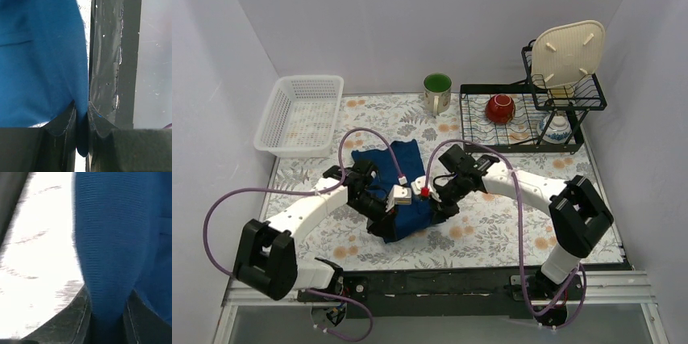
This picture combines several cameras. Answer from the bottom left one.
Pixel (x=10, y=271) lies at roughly 0.25 m from the camera.
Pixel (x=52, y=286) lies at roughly 0.24 m from the camera.
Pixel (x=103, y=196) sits 0.11 m from the camera.
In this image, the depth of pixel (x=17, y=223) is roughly 0.25 m.
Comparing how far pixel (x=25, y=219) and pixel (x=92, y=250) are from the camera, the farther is pixel (x=25, y=219).
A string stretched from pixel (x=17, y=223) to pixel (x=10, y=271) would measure 0.04 m.
